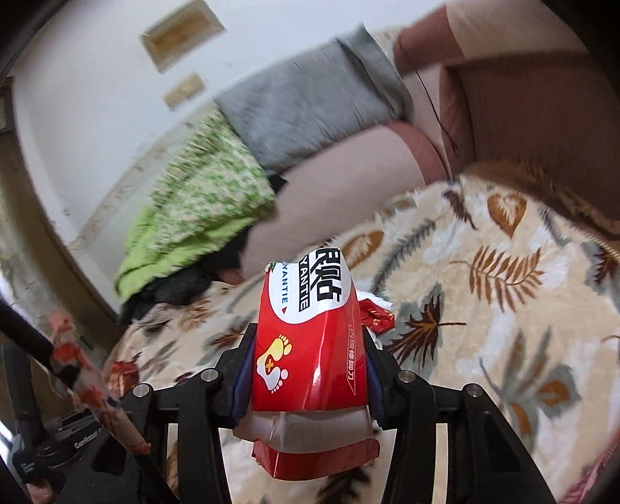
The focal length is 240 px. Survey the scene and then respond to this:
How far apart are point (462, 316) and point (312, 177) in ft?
1.762

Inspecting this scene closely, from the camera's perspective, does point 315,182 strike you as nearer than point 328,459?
No

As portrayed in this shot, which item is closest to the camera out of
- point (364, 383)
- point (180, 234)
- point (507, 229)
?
point (364, 383)

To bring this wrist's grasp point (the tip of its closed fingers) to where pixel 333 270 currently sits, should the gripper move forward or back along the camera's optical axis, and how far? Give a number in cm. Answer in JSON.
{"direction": "back", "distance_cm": 3.1}

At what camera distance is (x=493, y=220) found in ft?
1.157

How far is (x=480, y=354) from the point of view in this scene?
8.25 inches

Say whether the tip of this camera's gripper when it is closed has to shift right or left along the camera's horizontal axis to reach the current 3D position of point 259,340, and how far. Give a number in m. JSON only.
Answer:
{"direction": "left", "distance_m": 0.020}

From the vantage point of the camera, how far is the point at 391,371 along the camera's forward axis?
0.080 meters

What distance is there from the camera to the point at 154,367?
19.99 inches

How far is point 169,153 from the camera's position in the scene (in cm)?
77.8

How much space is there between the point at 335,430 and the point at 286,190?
65.0 centimetres

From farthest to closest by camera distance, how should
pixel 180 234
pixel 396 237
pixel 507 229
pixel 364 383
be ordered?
pixel 180 234 → pixel 396 237 → pixel 507 229 → pixel 364 383

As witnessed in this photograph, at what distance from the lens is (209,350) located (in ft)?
1.568

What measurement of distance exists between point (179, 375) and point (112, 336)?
3.165 ft

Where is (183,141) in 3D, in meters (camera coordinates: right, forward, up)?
(-0.492, 0.763, 0.507)

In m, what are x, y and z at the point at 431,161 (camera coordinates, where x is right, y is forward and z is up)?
(0.375, 0.589, 0.320)

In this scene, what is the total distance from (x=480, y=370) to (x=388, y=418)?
0.740 feet

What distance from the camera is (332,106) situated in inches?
24.51

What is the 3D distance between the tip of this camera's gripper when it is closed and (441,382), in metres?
0.198

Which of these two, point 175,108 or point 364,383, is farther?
point 175,108

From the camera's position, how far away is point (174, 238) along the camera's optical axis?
64.2 cm

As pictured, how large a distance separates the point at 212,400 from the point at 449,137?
803 millimetres

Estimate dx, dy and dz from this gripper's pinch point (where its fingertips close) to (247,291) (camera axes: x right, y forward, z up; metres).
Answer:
(-0.156, 0.488, -0.025)

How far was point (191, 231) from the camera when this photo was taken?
62.4 centimetres

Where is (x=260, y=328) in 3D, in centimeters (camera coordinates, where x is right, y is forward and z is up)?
(-1.9, 9.7, -2.5)

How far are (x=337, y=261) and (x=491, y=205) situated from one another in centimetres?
49.3

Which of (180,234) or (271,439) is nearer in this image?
(271,439)
